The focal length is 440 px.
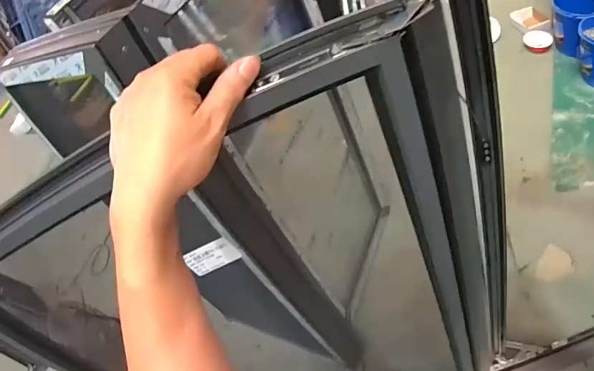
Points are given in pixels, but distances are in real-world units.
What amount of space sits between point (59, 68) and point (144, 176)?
528 millimetres

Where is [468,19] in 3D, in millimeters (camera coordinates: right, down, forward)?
(200, -205, 477)

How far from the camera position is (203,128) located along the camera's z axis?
30.4cm

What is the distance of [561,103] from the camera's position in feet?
6.114

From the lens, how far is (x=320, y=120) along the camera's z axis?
4.337ft

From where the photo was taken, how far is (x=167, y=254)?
30.7cm

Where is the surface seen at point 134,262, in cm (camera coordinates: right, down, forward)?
(-11.8, 5.4, 30.0)

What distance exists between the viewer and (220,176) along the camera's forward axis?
0.906 meters

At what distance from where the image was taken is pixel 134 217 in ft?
0.973

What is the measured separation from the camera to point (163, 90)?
0.299m

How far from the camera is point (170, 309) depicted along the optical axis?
0.305 metres

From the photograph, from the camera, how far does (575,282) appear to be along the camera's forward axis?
132.7cm

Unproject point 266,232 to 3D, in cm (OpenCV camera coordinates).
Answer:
(-7.0, 10.7, 101.4)
